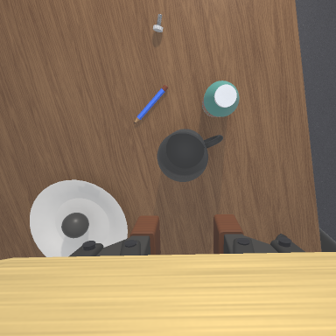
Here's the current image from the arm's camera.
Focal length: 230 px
To point right at the bottle, I need to shift 50 mm right and 87 mm up.
Measured from the camera, the bottle is 319 mm away.
